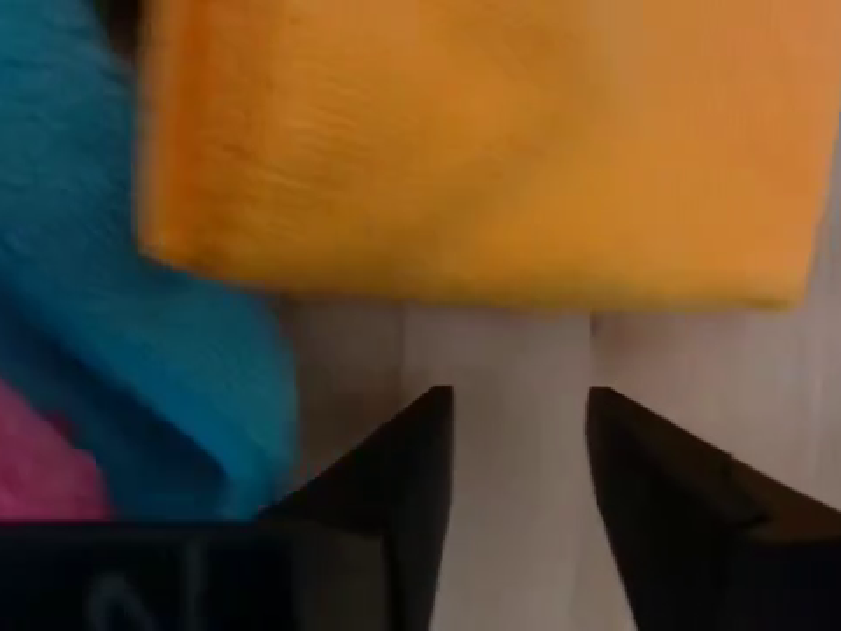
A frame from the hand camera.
[request] Where is the blue microfiber towel at pixel [142, 351] vertically relative to where my hand is pointing, in the wrist camera image?
1) down by 2.8 centimeters
2) up by 2.8 centimeters
[reply] 2)
[request] Can you see if the blue microfiber towel at pixel [142, 351] is left of the fingertips?
1) No
2) Yes
[reply] 2)
[request] How far is the orange microfiber towel at pixel [487, 151] from the end of the gripper fingers?
1) 19.9 centimeters
2) 10.5 centimeters
3) 2.9 centimeters
4) 5.5 centimeters
[reply] 4)
